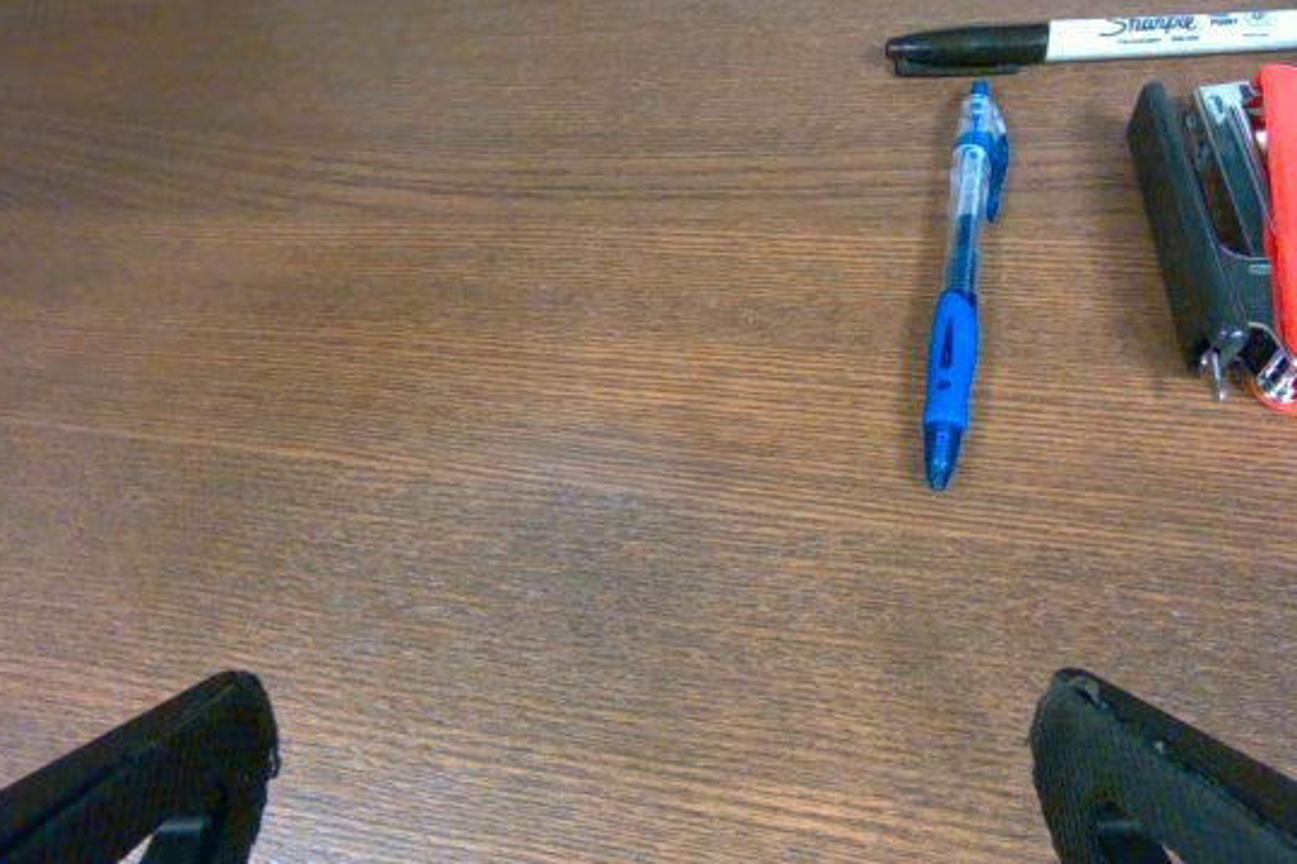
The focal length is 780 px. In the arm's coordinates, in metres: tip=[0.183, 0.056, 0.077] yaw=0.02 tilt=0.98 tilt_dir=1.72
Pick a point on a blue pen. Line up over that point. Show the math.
Blue pen: pixel (980, 162)
Spot straight below the gripper: (738, 784)
Error right in the picture ~ 0.080 m
Error up in the picture ~ 0.167 m
Picture right, in the arm's axes = (cos(yaw), sin(yaw)) = (cos(0.02), sin(0.02)) = (1.000, 0.020)
Picture up, in the arm's axes = (-sin(yaw), cos(yaw)) = (-0.020, 1.000)
Move = error right * picture right + error up * picture up = 0.080 * (1.000, 0.020) + 0.167 * (-0.020, 1.000) = (0.077, 0.169) m
New position = tip + move = (0.183, 0.056) + (0.077, 0.169) = (0.260, 0.225) m
Distance to move = sqrt(0.077**2 + 0.169**2) = 0.186 m
Lined up already (within 0.02 m)? 0.186 >= 0.02, so no
